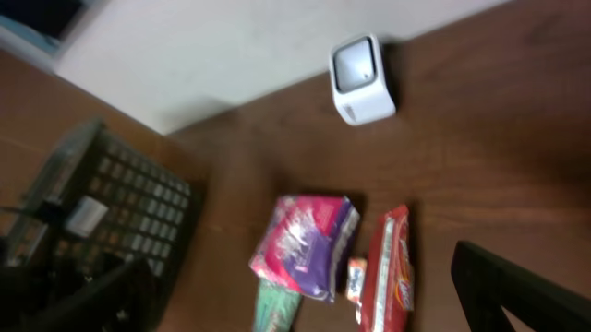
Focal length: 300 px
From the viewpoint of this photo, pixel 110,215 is 0.524 m away.
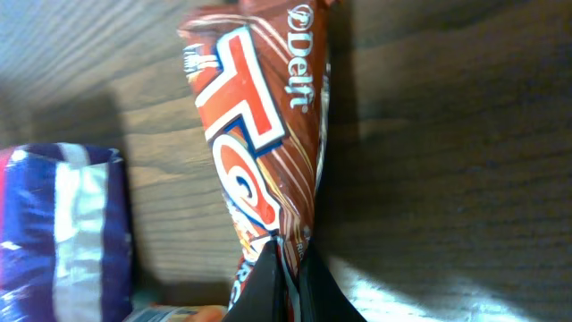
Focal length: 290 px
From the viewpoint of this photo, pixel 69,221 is 0.137 m away.
